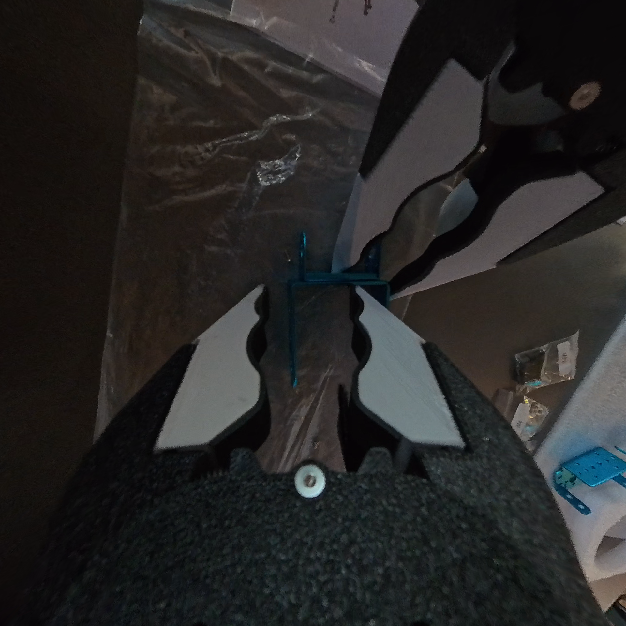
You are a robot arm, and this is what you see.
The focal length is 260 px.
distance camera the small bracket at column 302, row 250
About 15.4 cm.
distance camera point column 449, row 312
About 18.8 cm.
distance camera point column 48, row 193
About 12.9 cm.
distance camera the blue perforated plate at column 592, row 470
About 23.4 cm.
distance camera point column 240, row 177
About 14.2 cm.
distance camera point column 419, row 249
About 17.1 cm.
